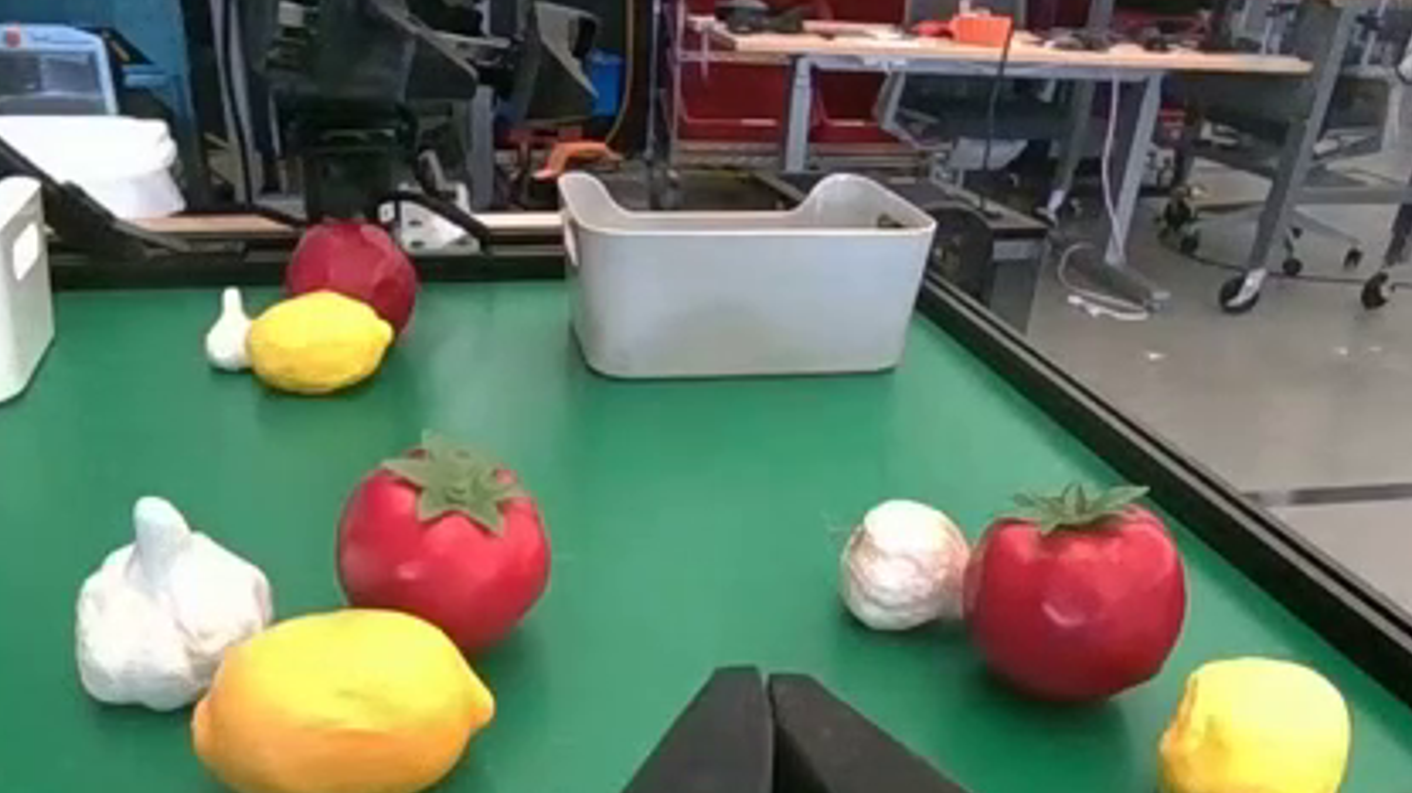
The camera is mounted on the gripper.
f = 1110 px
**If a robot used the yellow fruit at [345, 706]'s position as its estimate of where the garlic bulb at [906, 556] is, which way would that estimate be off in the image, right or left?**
Left

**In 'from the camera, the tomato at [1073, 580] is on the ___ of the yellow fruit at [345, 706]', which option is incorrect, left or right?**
Left

